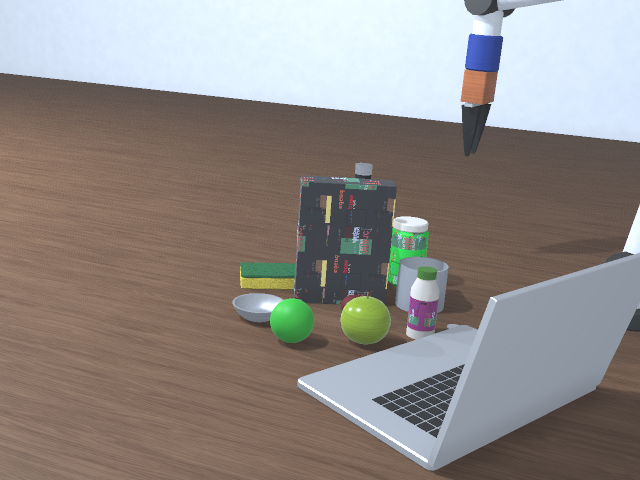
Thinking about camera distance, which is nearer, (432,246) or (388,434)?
(388,434)

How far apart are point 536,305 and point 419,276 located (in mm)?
377

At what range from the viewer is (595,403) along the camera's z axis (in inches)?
38.97

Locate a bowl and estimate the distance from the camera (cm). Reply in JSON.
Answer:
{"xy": [256, 305], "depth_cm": 122.3}

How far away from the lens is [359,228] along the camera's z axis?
1240mm

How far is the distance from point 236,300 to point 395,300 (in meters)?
0.288

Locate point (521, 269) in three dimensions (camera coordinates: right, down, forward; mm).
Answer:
(423, 62, 1543)

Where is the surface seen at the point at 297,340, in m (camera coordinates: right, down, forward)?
(-0.033, 0.149, 1.092)

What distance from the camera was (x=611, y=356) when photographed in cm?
100.3

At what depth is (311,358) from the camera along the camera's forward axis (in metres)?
1.064

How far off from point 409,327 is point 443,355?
9.8 cm

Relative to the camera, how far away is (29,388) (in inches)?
36.48

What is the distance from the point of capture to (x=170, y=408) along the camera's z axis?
903 millimetres

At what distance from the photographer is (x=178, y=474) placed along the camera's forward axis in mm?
774

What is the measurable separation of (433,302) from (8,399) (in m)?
0.614

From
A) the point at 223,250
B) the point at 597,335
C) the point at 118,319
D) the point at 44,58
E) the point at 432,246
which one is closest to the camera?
the point at 597,335

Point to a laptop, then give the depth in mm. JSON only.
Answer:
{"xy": [502, 371], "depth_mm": 797}

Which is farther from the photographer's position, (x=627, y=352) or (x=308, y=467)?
(x=627, y=352)

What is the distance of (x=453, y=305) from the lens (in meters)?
1.311
